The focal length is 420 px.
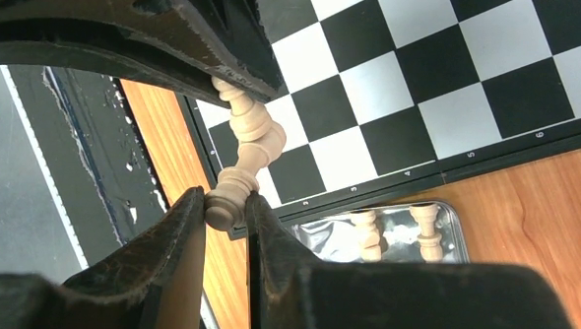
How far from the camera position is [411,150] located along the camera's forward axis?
27.0 cm

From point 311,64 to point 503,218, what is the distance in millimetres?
155

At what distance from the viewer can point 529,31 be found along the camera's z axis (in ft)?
0.781

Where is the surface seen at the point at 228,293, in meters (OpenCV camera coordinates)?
(-0.053, 0.110, 0.362)

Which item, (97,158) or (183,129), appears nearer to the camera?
(183,129)

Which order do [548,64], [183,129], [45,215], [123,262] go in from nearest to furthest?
1. [123,262]
2. [548,64]
3. [183,129]
4. [45,215]

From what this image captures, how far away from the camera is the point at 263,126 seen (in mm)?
155

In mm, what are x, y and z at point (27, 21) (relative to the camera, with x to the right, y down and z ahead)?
(-57, -31, 84)

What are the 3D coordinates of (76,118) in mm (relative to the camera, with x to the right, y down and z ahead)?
(-205, -44, 382)

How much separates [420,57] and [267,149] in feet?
0.474

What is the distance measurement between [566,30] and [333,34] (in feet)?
0.402

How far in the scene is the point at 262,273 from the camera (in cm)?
7.9

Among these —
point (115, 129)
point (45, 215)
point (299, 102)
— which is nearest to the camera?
point (299, 102)

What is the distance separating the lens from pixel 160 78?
127 millimetres

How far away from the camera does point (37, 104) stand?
15.38 inches

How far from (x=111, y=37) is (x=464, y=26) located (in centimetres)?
20.6

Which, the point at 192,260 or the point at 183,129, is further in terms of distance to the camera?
the point at 183,129

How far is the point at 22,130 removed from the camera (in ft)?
1.329

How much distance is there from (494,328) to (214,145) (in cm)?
29.2

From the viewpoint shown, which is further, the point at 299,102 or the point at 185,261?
the point at 299,102

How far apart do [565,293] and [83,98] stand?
39.8 centimetres

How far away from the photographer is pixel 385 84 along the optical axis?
267mm

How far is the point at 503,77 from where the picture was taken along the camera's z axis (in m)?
0.247
